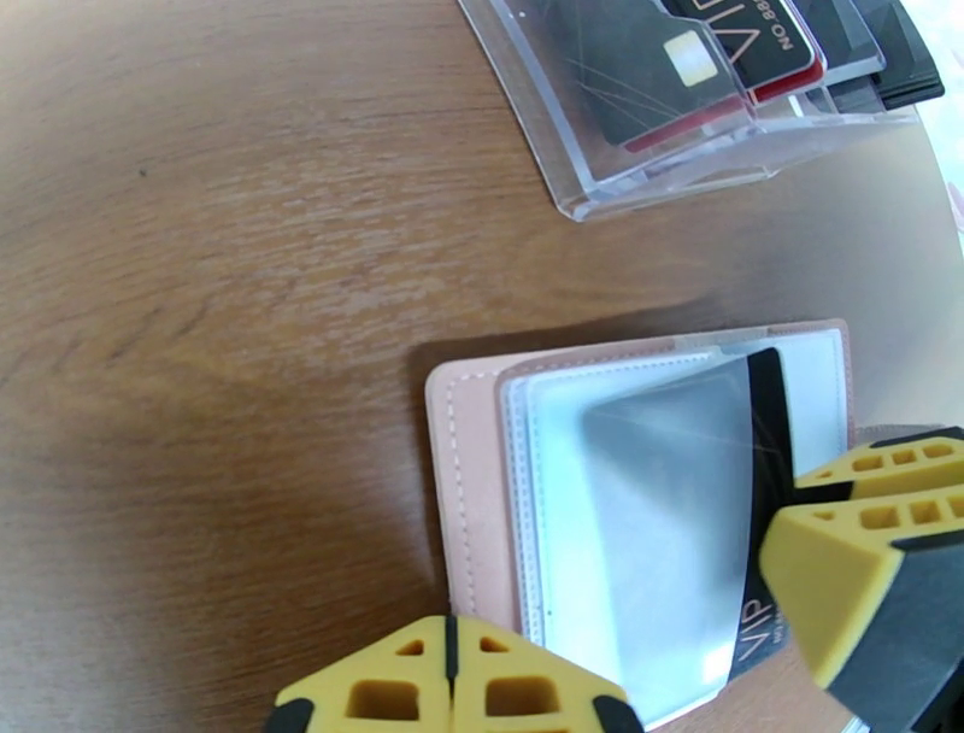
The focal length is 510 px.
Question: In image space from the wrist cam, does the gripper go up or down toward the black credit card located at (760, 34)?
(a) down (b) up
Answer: (b)

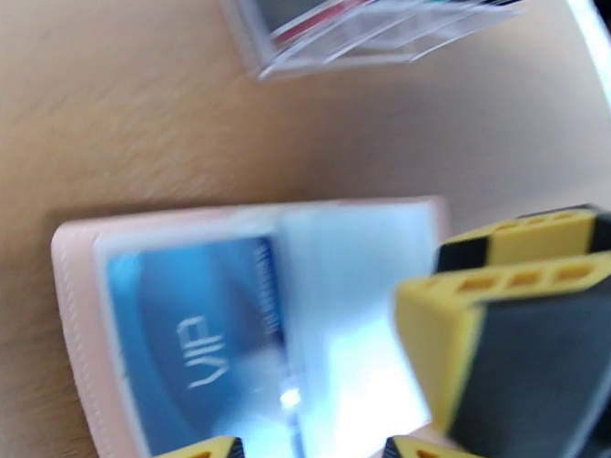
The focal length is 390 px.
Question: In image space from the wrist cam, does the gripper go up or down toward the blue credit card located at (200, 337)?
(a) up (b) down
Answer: (a)

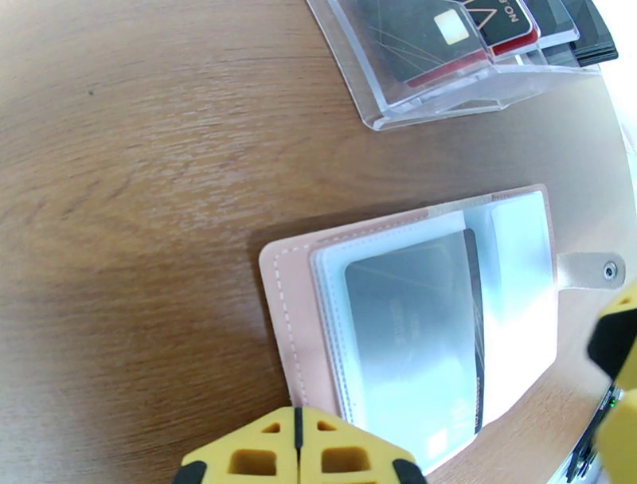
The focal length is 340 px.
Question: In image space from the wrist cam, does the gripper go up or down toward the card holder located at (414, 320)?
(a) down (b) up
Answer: (b)

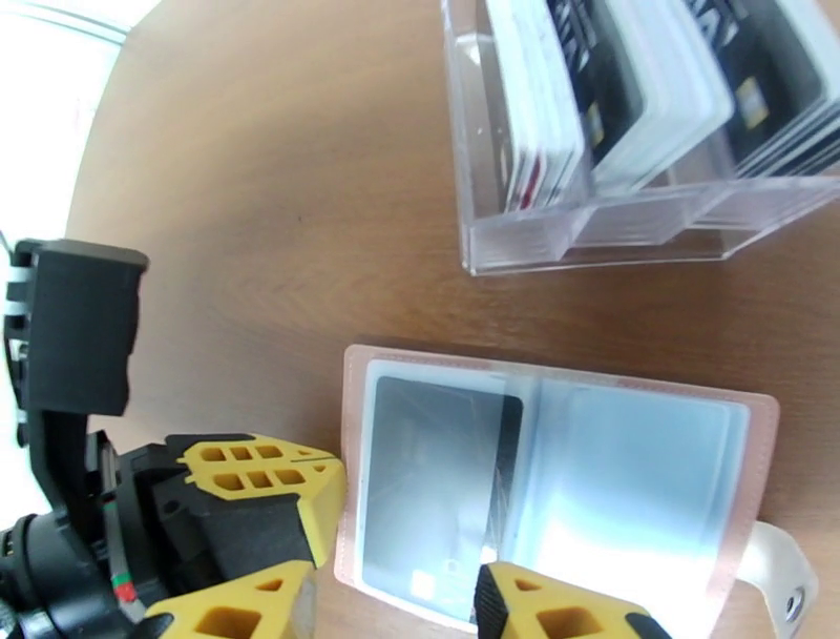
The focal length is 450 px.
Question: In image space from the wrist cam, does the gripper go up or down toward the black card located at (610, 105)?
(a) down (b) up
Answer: (b)

